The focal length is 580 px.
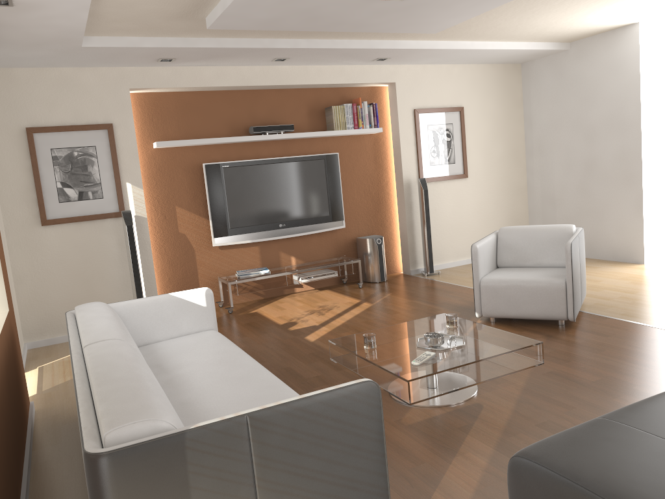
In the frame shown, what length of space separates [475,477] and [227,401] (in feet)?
3.69

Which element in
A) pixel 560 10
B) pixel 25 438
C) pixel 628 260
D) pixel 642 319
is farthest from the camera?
pixel 628 260

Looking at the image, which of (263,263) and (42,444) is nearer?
(42,444)

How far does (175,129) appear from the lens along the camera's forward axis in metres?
5.96

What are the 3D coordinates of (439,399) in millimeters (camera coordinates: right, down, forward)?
(611, 851, 3275)

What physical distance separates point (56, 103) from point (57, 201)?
2.90ft

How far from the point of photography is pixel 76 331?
9.93 feet

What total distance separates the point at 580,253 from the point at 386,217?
2825mm

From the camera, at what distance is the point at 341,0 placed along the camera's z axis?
3.99m

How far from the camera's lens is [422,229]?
6.92 m

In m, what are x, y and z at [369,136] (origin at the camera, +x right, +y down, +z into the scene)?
(0.44, -1.37, 6.96)

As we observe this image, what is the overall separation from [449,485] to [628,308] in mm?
3088

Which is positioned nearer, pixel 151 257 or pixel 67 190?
pixel 67 190

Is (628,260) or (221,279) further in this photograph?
(628,260)

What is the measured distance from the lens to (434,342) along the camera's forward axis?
3.25 m

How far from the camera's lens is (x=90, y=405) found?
1929 mm

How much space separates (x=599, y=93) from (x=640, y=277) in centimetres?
222

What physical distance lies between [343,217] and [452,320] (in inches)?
131

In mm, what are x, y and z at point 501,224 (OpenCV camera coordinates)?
(2239, -332, 7652)

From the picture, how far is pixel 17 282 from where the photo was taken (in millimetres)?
5212

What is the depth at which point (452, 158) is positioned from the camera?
23.7ft

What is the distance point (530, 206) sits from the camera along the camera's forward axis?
7806mm

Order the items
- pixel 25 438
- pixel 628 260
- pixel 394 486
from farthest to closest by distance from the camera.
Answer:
pixel 628 260 > pixel 25 438 > pixel 394 486
